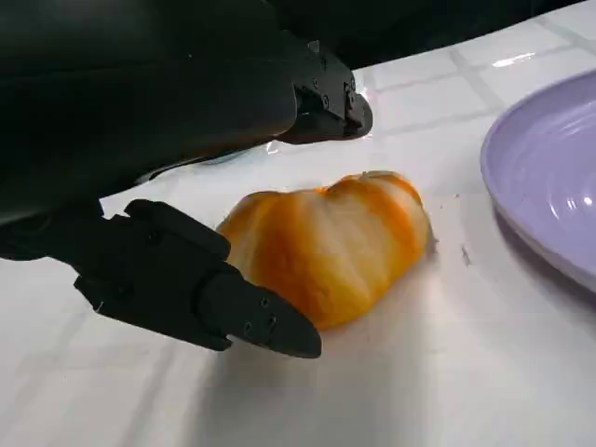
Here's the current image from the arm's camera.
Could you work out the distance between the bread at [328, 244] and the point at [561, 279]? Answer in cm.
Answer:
9.4 cm
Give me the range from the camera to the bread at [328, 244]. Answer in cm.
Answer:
13.9 cm
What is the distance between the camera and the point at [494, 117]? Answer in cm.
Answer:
25.3 cm
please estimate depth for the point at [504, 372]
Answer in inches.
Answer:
4.9 in
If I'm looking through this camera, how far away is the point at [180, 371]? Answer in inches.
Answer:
6.4 in
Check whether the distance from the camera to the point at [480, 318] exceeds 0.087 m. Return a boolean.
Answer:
True
